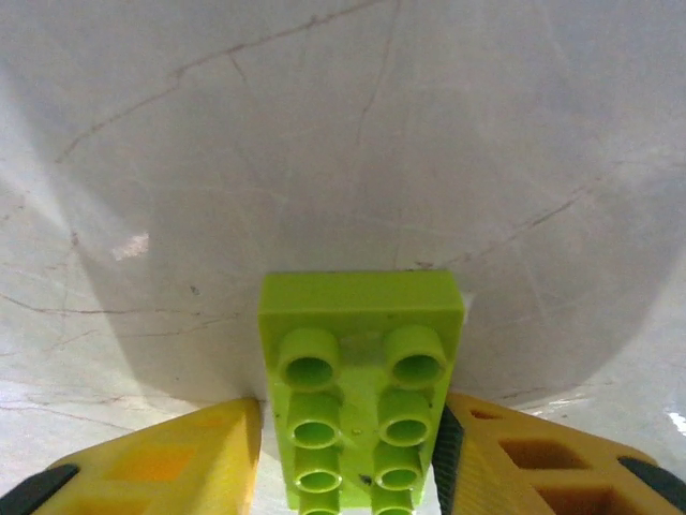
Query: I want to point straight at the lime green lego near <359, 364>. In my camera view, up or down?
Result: Up.
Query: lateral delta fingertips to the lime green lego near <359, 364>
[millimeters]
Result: 2 mm right.
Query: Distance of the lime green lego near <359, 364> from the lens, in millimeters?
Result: About 70 mm.
